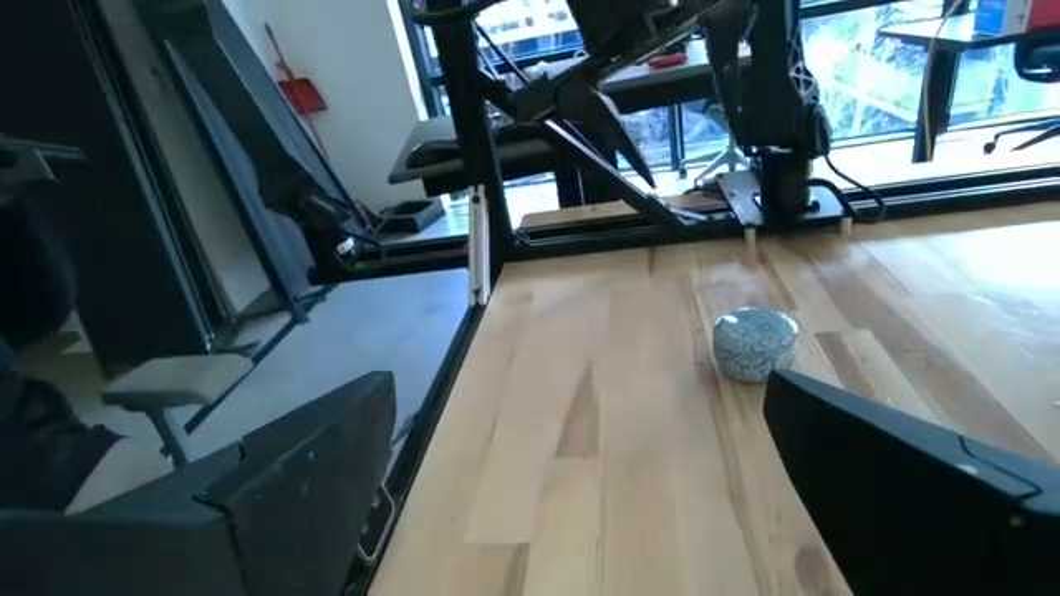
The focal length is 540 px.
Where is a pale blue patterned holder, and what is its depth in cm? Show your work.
Position in the image: (756, 331)
Edge pixels: (713, 344), (795, 344)
Span in the image = 795 - 713 = 82 px
Real span: about 5.9 cm
Distance = focal length * real span / span in the image = 540 * 5.9 / 82 = 38.9 cm
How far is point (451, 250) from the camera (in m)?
0.76
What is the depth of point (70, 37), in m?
2.43
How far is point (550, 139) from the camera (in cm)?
63.8
